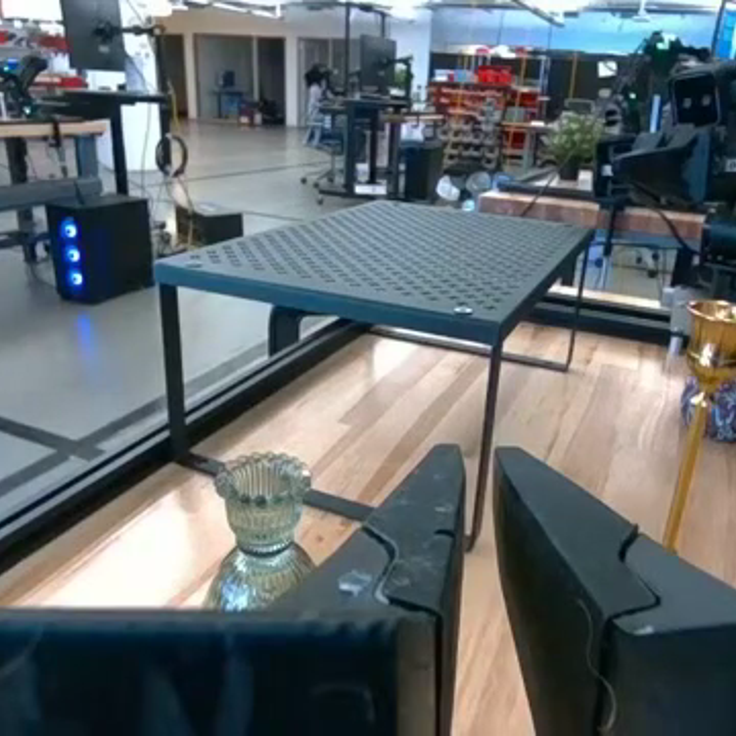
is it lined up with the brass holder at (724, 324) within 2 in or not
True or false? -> False.
